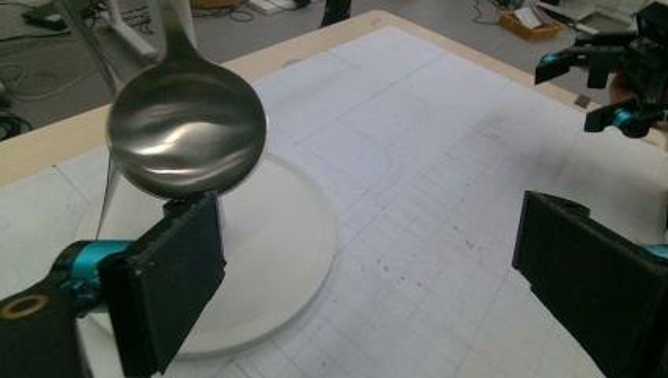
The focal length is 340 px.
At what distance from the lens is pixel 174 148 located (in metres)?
0.153

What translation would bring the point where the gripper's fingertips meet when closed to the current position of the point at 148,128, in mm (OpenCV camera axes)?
(-91, -34, 37)

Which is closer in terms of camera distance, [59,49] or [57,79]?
[57,79]

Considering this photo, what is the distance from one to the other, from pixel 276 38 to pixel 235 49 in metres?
0.272

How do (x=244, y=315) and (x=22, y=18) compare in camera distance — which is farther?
(x=22, y=18)

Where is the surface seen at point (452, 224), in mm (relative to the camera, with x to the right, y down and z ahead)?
(119, 36, 342)

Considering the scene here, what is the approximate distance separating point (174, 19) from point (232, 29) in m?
2.043

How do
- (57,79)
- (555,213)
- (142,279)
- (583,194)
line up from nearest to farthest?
1. (142,279)
2. (555,213)
3. (583,194)
4. (57,79)

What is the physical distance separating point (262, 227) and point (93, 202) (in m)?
0.142

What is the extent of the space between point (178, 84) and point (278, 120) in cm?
25.9

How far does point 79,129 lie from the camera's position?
1.242 feet

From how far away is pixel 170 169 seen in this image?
0.152m

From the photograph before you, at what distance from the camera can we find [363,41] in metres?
0.598

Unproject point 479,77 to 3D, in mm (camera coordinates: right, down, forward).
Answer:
(242, -184, 568)

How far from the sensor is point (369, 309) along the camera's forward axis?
27.0 cm

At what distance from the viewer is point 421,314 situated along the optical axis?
0.896 feet

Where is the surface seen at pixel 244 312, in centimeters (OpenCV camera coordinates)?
(-6.4, 8.9, 24.4)

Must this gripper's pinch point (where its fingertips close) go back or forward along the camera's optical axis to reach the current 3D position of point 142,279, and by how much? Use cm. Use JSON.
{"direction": "back", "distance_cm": 5.4}

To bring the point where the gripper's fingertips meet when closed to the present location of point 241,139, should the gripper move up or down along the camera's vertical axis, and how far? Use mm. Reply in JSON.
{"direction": "up", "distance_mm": 31}

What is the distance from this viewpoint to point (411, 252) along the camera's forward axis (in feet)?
1.025

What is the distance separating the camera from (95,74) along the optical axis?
148.3 cm

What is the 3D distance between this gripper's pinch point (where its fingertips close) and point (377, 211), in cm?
22.9

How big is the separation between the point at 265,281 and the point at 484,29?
9.279 feet

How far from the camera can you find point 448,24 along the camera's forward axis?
8.141 feet

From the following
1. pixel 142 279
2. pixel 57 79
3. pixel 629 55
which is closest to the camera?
pixel 142 279

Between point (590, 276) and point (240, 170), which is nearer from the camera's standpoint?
point (590, 276)

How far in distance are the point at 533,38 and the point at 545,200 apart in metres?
2.994
